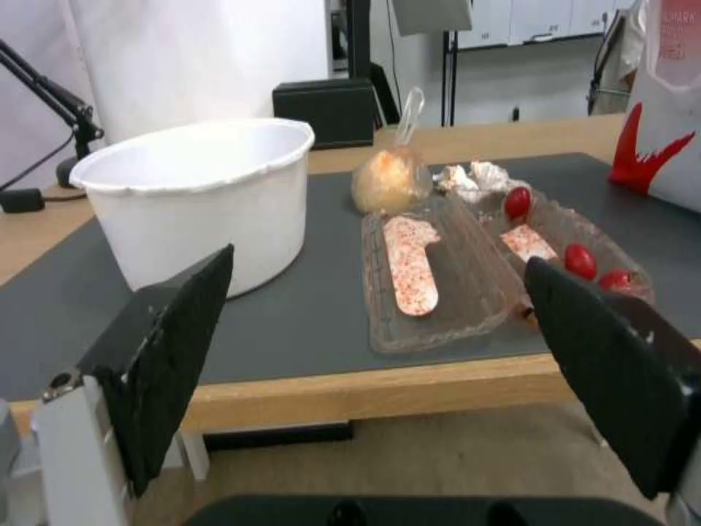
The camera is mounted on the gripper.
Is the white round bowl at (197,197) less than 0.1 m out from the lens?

no

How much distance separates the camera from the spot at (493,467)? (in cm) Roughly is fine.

I'd estimate 105 cm.

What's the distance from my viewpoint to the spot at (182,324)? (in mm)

It's 86 mm away.

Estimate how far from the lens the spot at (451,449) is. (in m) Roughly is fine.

I'd estimate 1.11 m.

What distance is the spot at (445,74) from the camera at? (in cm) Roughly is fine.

Close to 254 cm.

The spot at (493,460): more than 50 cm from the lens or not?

yes

